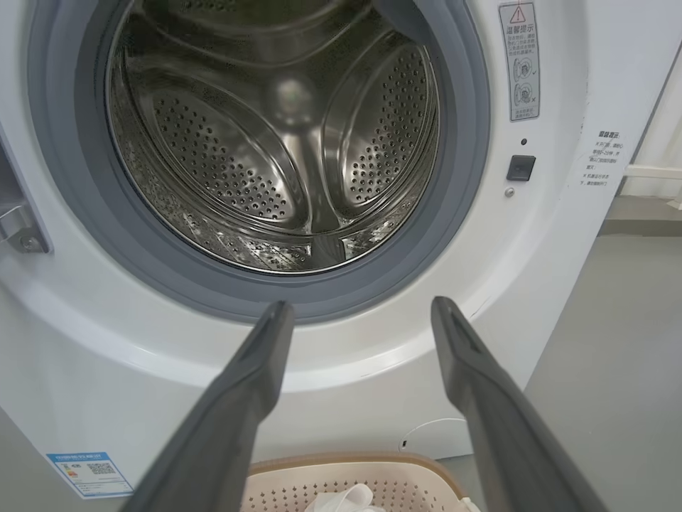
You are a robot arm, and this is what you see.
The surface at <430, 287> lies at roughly 35.2 cm from the camera.
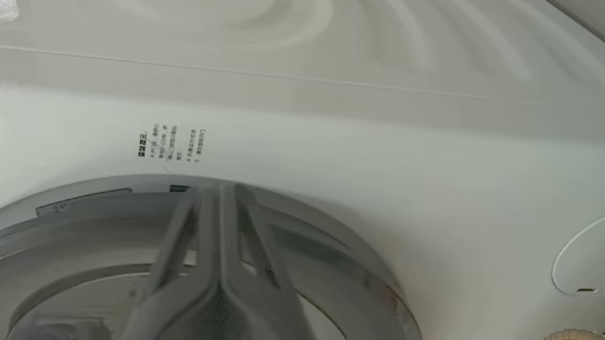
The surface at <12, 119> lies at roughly 37.1 cm from the camera.
